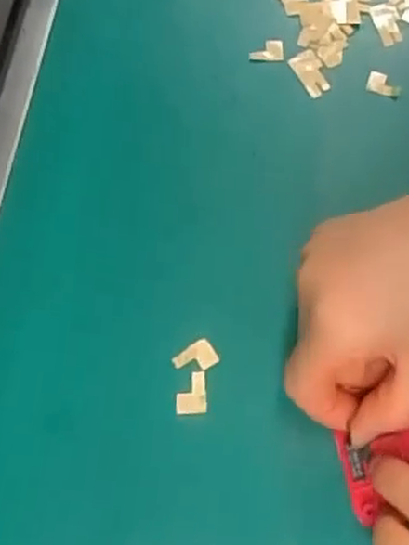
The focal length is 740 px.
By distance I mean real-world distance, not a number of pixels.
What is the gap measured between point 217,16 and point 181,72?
4.1cm

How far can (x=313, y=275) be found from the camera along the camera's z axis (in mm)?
278

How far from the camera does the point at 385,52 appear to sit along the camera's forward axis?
1.257 ft

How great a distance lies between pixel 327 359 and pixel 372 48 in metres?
0.195

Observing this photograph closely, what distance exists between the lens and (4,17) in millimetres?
425

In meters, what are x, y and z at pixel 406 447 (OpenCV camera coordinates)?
(0.085, 0.073, 0.306)

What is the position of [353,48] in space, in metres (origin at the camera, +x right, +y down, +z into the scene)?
(0.080, -0.120, 0.384)

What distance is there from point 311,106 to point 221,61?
0.054 m

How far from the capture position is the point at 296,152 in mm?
386

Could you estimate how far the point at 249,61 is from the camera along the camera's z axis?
38.9 centimetres

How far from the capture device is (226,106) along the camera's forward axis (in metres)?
0.385

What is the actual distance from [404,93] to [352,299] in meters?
0.156

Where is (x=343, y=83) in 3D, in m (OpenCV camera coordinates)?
(0.073, -0.100, 0.379)

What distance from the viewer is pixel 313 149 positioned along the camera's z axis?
384 mm

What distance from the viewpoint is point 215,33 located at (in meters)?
0.394

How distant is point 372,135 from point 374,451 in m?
0.163

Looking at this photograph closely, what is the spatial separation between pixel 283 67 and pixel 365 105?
0.048m

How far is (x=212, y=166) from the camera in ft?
1.285
